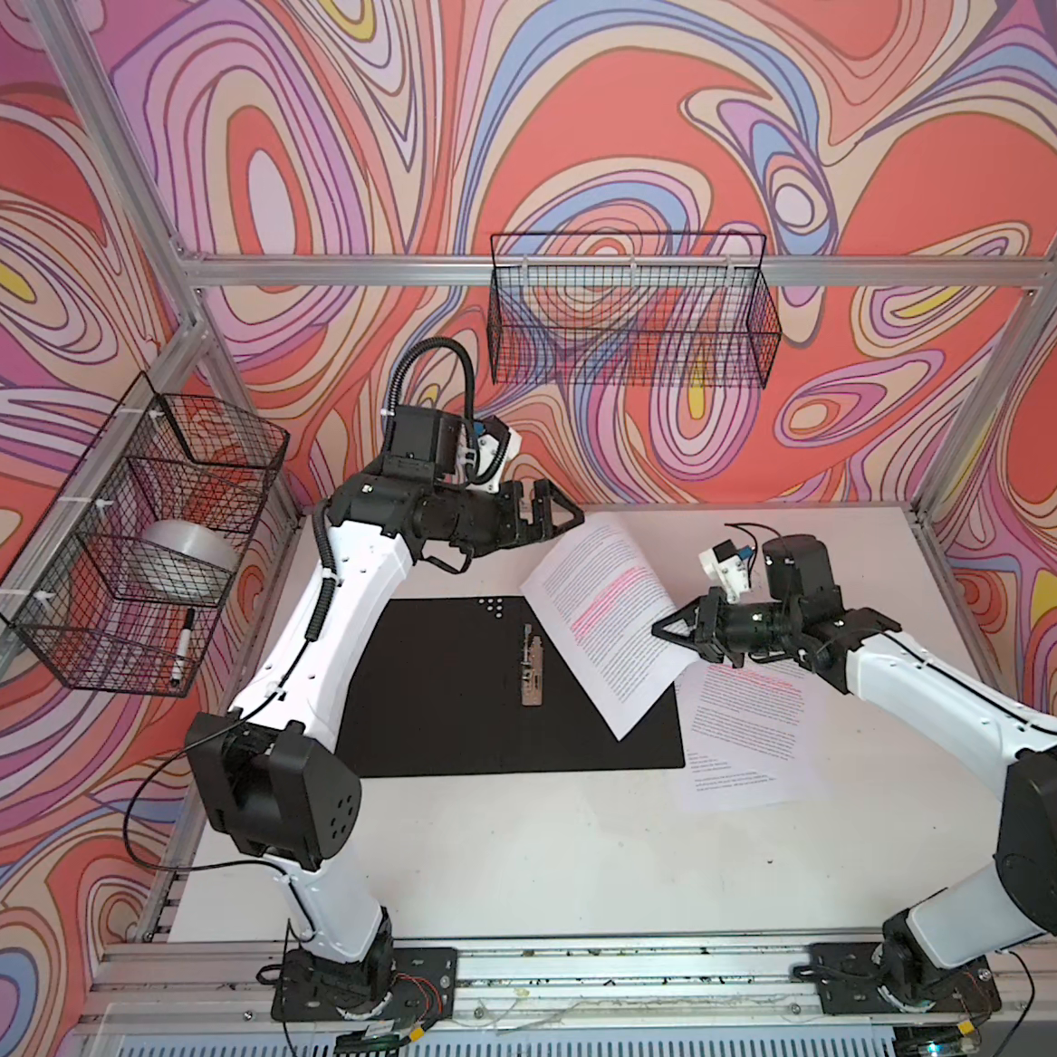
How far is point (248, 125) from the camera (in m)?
0.801
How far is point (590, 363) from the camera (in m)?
1.073
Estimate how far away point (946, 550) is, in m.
1.231
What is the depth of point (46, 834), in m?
0.695
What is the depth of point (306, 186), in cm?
85.7
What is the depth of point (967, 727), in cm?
51.3
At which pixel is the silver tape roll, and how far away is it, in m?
(188, 562), 0.714 m
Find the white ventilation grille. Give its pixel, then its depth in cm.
(849, 1056), 71.0 cm
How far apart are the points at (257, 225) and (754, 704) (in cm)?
95.7
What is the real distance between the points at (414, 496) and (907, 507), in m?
1.048
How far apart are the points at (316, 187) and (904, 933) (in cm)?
110.4
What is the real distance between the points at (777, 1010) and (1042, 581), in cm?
69.9
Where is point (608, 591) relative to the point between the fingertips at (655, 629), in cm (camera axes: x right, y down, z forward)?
-5.7, -4.6, 5.9
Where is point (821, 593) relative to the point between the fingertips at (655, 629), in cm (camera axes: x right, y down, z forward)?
15.5, -5.0, -14.8
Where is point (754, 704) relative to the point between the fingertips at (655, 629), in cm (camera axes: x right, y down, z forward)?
16.1, 12.2, 14.3
